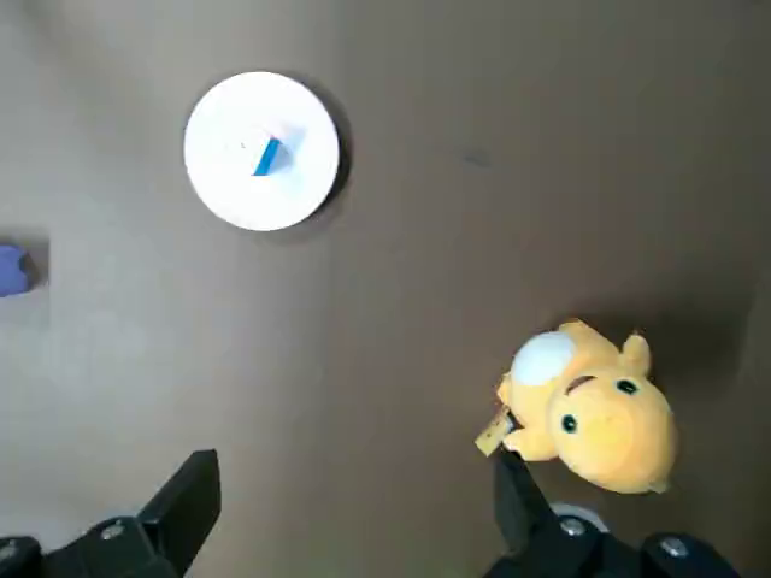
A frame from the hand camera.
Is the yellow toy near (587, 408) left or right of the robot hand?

Right

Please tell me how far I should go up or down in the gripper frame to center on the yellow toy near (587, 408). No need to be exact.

0.08 m down

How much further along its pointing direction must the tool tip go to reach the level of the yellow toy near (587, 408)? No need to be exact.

0.25 m

